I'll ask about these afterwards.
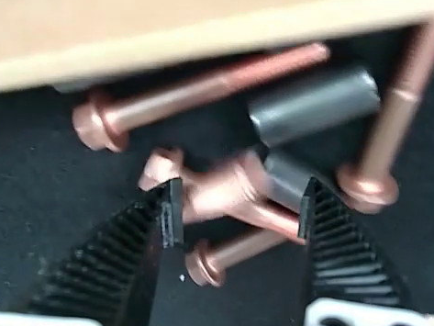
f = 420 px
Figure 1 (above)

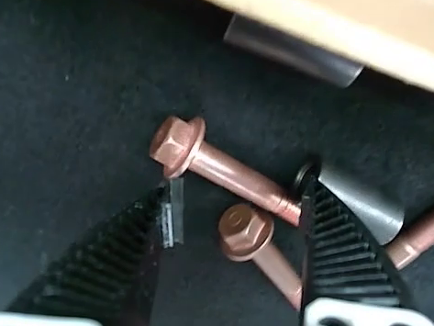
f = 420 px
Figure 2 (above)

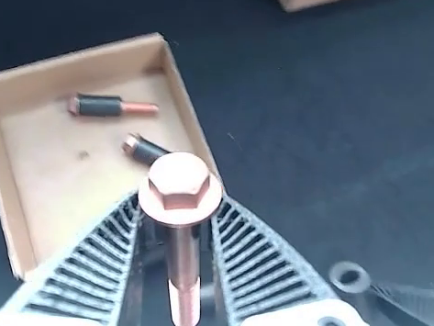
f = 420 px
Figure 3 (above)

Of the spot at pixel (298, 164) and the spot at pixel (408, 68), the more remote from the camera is the spot at pixel (408, 68).
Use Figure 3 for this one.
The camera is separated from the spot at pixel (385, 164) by 40 centimetres.
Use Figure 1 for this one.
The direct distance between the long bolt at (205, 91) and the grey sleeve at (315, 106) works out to 3 centimetres.
